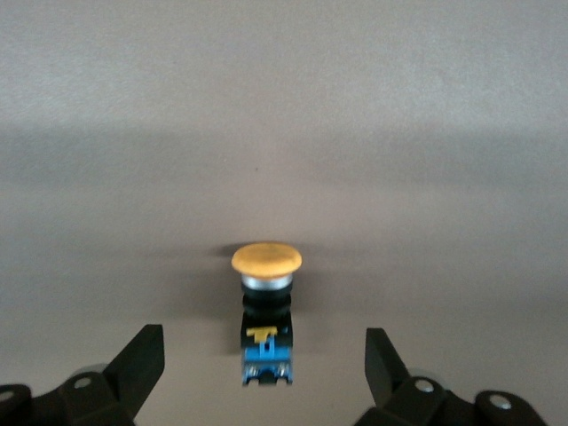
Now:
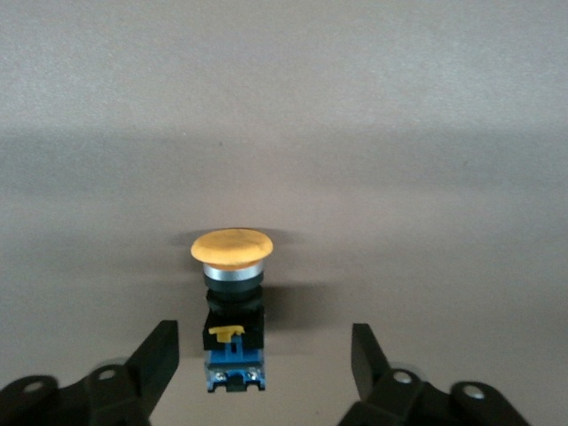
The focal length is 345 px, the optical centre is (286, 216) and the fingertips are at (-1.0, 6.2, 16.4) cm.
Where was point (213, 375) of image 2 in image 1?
[247, 371]
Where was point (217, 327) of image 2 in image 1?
[255, 328]
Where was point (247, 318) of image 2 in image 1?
[277, 321]
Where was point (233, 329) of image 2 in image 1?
[269, 330]
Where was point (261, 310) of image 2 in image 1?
[289, 314]
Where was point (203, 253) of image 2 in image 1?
[242, 265]
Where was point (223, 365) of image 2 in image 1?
[257, 361]
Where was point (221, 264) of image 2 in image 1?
[258, 275]
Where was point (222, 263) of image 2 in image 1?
[258, 274]
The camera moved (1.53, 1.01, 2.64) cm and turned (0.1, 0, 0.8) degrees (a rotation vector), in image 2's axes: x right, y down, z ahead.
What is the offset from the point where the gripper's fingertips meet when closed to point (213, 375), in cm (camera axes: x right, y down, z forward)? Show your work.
In image 1: (247, 371)
Lens distortion: small
Without the rotation = (247, 371) rotated by (-0.1, 0, -0.8) degrees = (249, 372)
Shift in x = 249 - 213 = 36 px
Pixels from centre = 249 - 286 = -37 px
Depth = (focal length * move right - pixels from centre * move ahead) / shift = (345 * 1.53 - (-37) * 2.64) / 36 = (527.85 - (-97.68)) / 36 = 625.53 / 36 = 17.4 cm
Right of the camera = (x - centre x) * depth / focal length = (213 - 286) * 17.4 / 345 = -3.7 cm
Down from the camera = (y - centre y) * depth / focal length = (375 - 216) * 17.4 / 345 = 8.0 cm
Offset = (right, down, depth) - fingertips = (-3.7, 8.0, 17.4) - (-1.0, 6.2, 16.4) = (-2.7, 1.8, 1.0) cm
Would closing now pinch that exact spot? no
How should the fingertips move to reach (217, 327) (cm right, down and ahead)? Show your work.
In image 1: (255, 328)
Lens distortion: small
Without the rotation = (255, 328) rotated by (-0.1, 0, -0.8) degrees = (257, 329)
Shift in x = 257 - 217 = 40 px
Pixels from centre = 257 - 286 = -29 px
Depth = (focal length * move right - pixels from centre * move ahead) / shift = (345 * 1.53 - (-29) * 2.64) / 40 = (527.85 - (-76.56)) / 40 = 604.41 / 40 = 15.1 cm
Right of the camera = (x - centre x) * depth / focal length = (217 - 286) * 15.1 / 345 = -3.0 cm
Down from the camera = (y - centre y) * depth / focal length = (327 - 216) * 15.1 / 345 = 4.9 cm
Offset = (right, down, depth) - fingertips = (-3.0, 4.9, 15.1) - (-1.0, 6.2, 16.4) = (-2.0, -1.3, -1.3) cm
Would closing now pinch that exact spot? maybe
